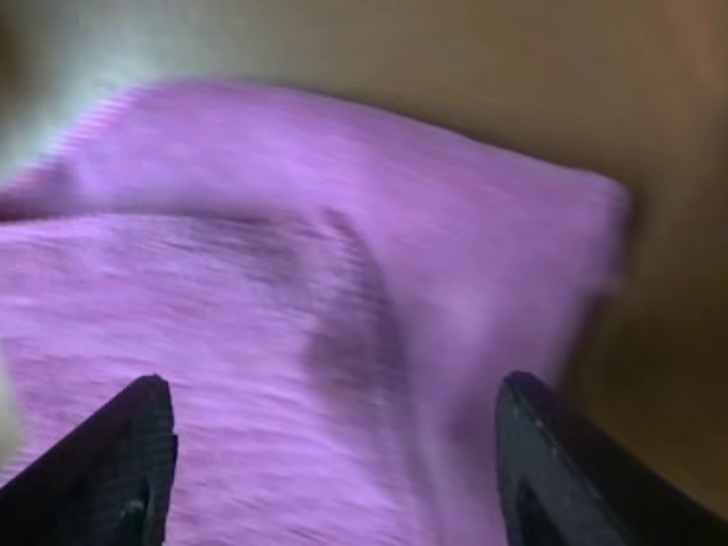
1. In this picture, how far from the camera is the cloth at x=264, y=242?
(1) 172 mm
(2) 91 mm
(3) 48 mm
1
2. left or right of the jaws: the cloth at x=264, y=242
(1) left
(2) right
1
